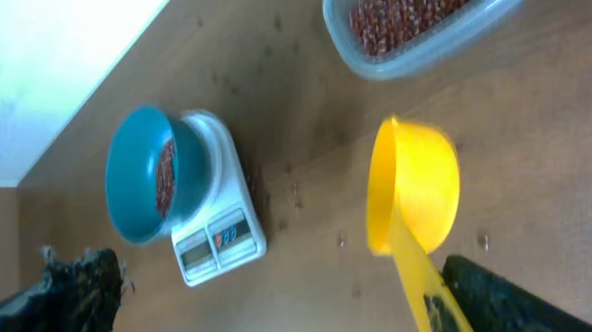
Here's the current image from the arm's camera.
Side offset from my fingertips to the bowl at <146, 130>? left 7.6 inches
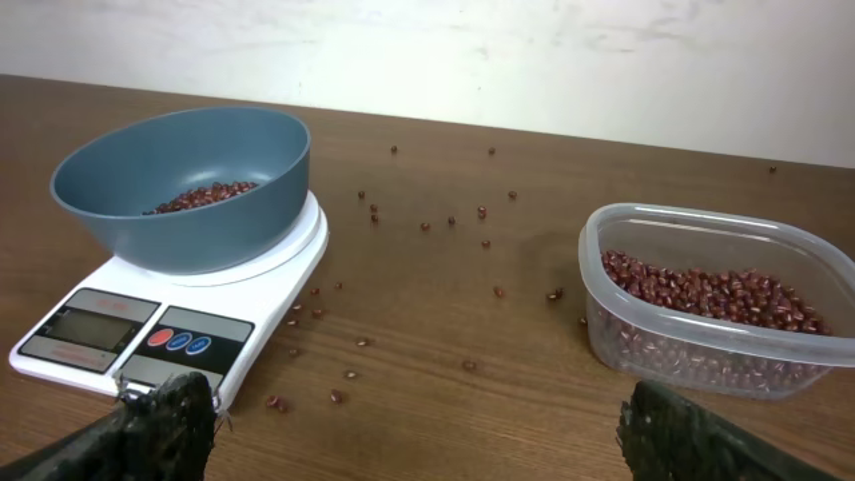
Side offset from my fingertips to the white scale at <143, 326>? left 7.4 inches
